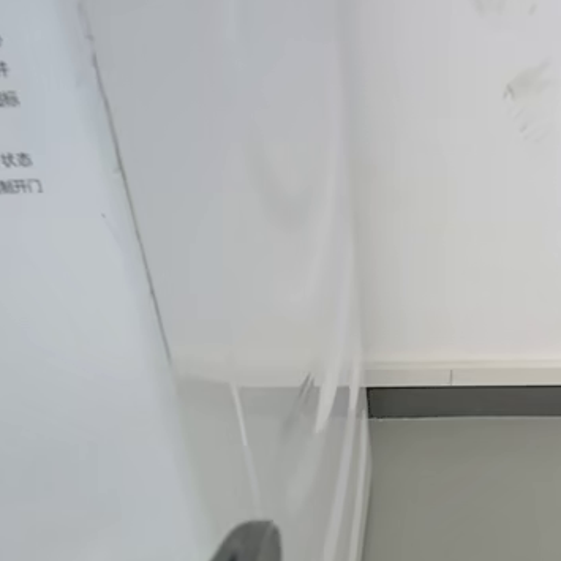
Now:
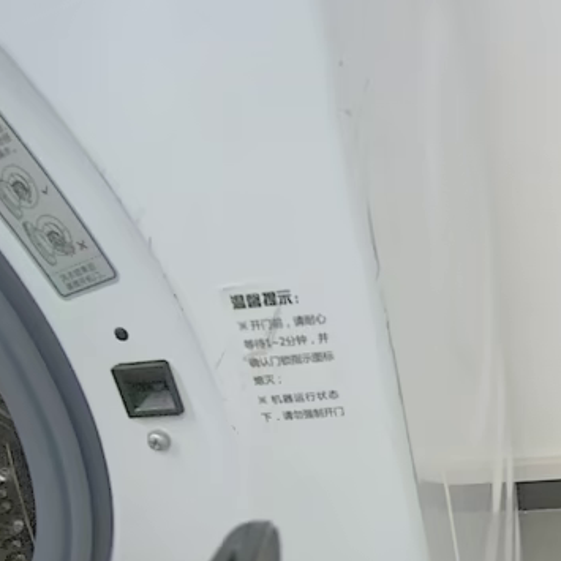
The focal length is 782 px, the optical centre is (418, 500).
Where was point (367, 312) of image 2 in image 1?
[58, 34]
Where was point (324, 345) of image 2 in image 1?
[3, 81]
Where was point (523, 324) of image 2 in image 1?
[381, 210]
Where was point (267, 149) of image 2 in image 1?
out of view
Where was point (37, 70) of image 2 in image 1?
out of view
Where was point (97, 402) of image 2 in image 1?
out of view
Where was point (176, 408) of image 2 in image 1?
out of view
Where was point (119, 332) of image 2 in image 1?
out of view
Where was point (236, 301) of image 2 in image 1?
out of view
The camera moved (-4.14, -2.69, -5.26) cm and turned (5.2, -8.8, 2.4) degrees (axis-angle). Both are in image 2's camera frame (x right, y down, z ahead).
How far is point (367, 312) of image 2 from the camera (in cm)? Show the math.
In image 1: (58, 34)
Lens distortion: too large to triangulate
Estimated depth: about 24.9 cm
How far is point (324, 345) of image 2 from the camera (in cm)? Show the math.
In image 1: (3, 81)
Lens distortion: too large to triangulate
Estimated depth: about 25.6 cm
